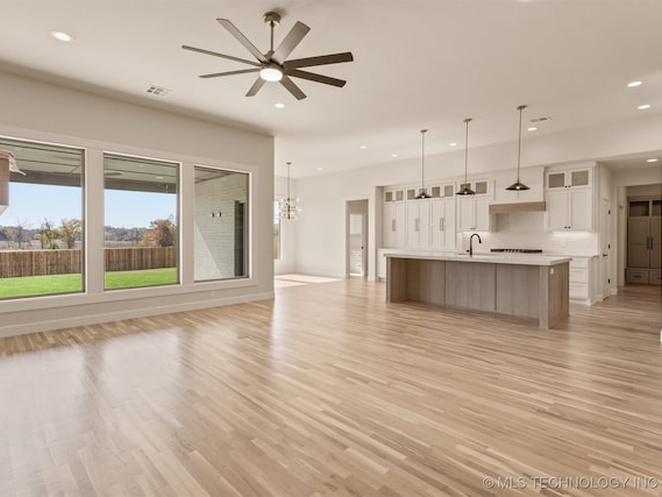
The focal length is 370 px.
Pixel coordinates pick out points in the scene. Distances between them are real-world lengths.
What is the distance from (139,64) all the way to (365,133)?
424 centimetres

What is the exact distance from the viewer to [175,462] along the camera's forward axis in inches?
80.9

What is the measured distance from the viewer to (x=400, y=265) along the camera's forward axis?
7272mm

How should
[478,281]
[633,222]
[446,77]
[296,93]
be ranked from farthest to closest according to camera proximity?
1. [633,222]
2. [478,281]
3. [446,77]
4. [296,93]

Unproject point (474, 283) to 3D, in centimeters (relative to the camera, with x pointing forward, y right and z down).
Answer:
(644, 245, 60)

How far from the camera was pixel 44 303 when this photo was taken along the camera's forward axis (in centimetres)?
494

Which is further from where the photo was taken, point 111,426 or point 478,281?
point 478,281

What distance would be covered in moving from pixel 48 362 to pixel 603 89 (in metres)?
7.54

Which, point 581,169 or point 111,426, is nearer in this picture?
point 111,426

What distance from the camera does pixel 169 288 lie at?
6.17 metres

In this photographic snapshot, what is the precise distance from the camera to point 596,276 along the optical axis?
7.46 meters

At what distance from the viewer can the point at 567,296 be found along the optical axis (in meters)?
5.96

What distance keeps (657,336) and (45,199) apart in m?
8.34

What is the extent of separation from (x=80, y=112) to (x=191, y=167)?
5.68 ft

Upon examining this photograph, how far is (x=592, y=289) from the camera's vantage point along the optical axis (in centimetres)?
733

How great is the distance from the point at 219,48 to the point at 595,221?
24.0ft

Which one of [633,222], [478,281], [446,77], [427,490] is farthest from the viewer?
[633,222]

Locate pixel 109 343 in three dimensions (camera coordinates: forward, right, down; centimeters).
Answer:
(433, -261, 112)

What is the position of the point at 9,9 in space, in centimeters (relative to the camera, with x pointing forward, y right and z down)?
(334, -294, -219)

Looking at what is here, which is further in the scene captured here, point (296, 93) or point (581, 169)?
point (581, 169)

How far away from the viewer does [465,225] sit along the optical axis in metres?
9.02

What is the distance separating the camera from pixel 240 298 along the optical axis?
7.11 m

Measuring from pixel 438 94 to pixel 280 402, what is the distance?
469 centimetres
